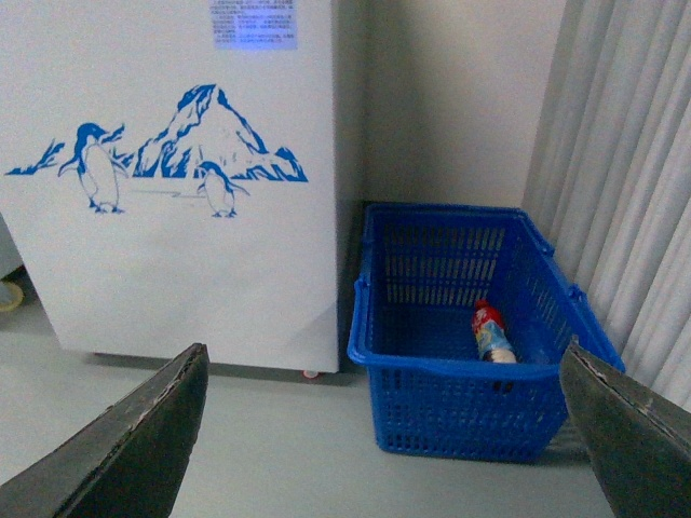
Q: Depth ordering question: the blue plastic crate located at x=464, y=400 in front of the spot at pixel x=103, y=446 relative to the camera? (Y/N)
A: N.
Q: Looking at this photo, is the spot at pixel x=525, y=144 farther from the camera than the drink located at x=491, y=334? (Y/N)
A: Y.
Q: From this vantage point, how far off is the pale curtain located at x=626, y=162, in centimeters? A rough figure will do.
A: 61 centimeters.
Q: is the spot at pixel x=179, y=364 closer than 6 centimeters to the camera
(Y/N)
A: N.
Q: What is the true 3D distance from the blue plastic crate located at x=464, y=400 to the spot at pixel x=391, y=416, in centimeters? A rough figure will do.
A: 11 centimeters.
